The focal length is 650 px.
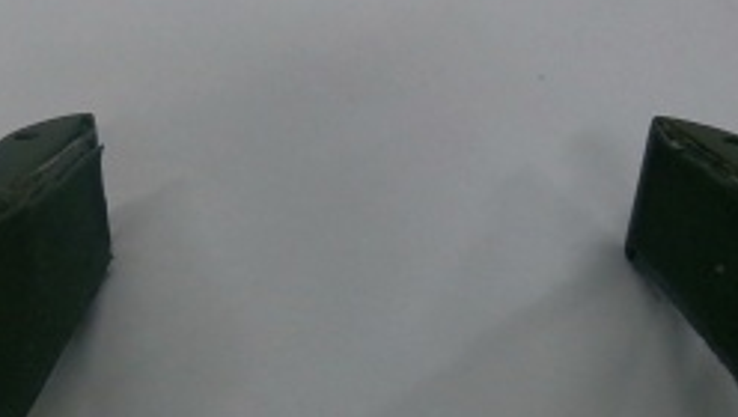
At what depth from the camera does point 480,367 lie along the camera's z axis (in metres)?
0.099

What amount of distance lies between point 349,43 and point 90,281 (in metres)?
0.067

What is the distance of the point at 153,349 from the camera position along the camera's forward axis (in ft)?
0.314

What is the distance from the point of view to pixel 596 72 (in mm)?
127

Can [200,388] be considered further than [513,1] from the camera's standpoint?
No

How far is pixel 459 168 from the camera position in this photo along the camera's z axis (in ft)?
0.376

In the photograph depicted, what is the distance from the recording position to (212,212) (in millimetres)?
107

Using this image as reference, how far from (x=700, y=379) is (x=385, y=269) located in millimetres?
46

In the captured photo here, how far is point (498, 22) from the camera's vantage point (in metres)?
0.132

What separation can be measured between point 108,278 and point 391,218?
46mm

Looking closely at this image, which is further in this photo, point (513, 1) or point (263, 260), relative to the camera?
point (513, 1)

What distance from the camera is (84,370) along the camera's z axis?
0.093 m

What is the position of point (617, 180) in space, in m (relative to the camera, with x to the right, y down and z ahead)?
(0.043, -0.005, 0.116)

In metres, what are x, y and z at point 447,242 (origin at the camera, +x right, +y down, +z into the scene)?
(0.013, 0.005, 0.108)

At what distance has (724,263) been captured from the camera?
77 mm

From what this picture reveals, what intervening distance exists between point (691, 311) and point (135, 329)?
77 mm

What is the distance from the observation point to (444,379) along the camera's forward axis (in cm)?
9.7

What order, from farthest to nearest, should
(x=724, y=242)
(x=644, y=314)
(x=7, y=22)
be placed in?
1. (x=7, y=22)
2. (x=644, y=314)
3. (x=724, y=242)

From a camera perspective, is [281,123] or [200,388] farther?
[281,123]

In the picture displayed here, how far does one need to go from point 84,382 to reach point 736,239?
0.285 feet

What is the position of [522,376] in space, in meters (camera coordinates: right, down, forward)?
(0.022, 0.025, 0.098)

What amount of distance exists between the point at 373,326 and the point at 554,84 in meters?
0.060

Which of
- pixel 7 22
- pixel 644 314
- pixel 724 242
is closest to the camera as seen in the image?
pixel 724 242
